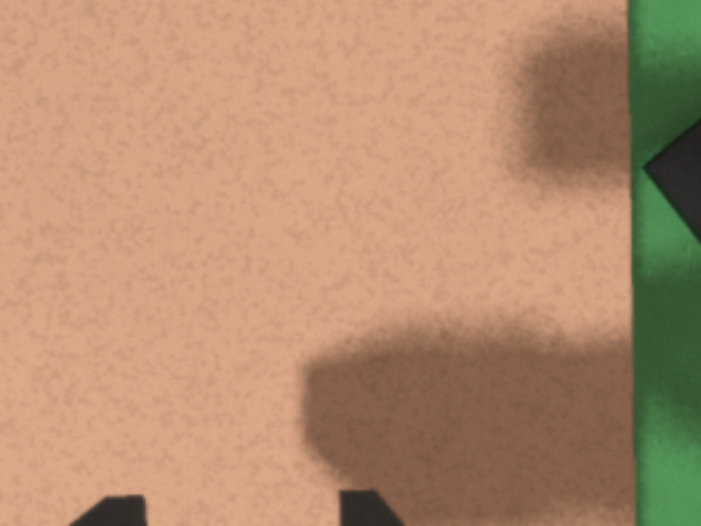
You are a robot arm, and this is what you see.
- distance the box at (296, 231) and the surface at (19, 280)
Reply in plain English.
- Around 5.7 cm.
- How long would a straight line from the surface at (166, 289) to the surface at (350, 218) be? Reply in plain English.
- The distance is about 4.0 cm.
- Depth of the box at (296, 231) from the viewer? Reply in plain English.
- Depth: 15.8 cm.
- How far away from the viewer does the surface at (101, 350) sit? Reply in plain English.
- 15.7 cm from the camera.
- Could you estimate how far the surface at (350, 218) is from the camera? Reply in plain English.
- Depth: 15.8 cm.
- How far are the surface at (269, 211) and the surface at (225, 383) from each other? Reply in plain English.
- I get 3.7 cm.
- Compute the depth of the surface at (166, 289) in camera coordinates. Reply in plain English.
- Maybe 15.7 cm.
